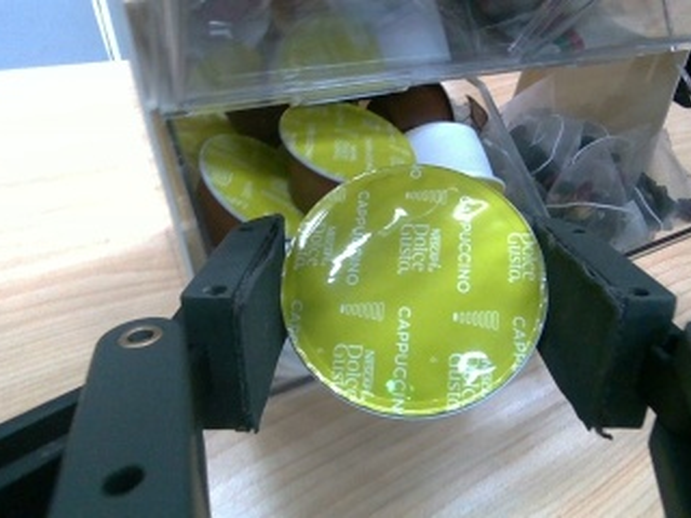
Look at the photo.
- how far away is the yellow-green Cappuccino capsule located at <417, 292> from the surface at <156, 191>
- 26.8 centimeters
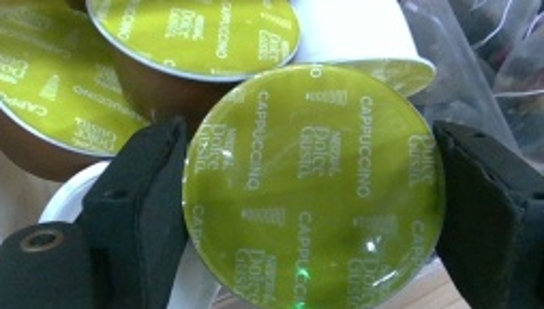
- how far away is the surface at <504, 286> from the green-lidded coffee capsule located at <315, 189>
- 3.4 centimeters
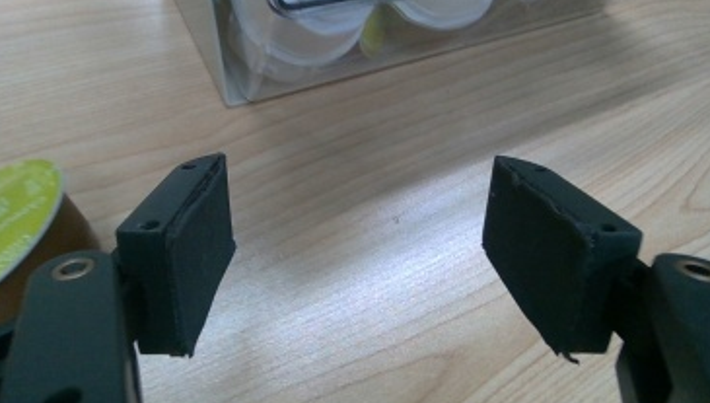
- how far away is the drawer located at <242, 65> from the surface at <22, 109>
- 9.6 centimeters
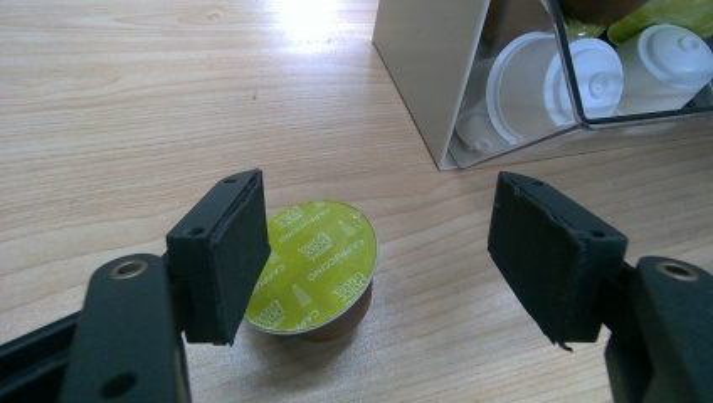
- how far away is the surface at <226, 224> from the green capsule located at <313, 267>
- 3.9 centimeters
